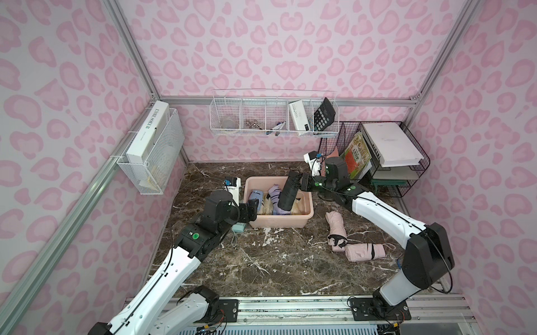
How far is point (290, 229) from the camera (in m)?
0.959
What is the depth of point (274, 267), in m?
0.851
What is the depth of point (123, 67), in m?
0.778
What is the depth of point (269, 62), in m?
0.869
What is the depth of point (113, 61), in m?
0.725
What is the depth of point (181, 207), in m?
1.041
